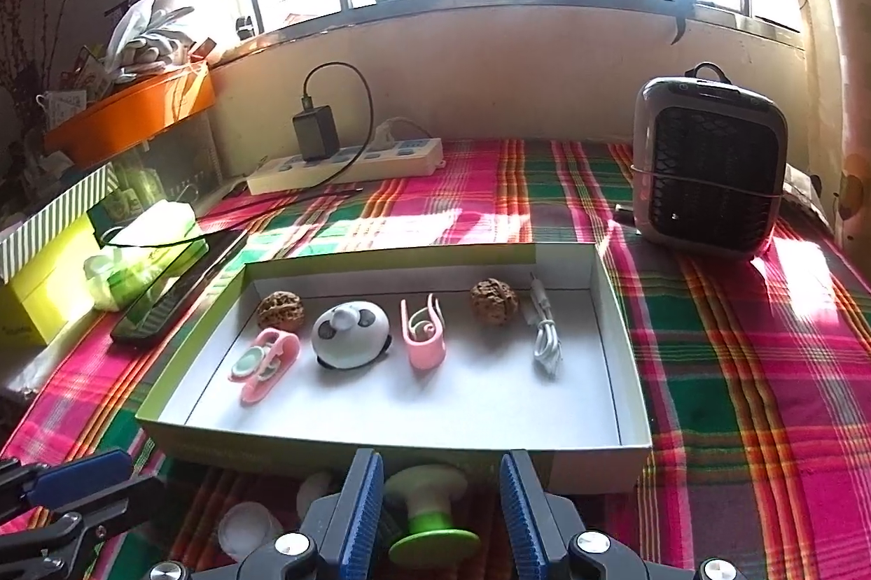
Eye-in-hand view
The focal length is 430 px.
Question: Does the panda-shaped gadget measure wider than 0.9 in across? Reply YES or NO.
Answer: YES

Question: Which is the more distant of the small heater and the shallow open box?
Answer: The small heater

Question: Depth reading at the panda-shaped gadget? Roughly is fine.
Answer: 9 in

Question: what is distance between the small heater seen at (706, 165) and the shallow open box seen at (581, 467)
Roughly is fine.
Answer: 9 in

